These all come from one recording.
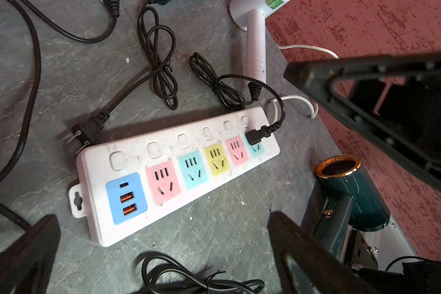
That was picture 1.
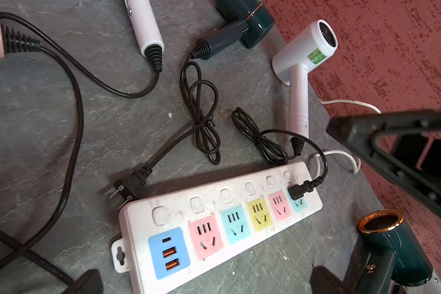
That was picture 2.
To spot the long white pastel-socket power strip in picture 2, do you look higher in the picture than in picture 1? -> no
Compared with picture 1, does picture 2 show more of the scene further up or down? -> up
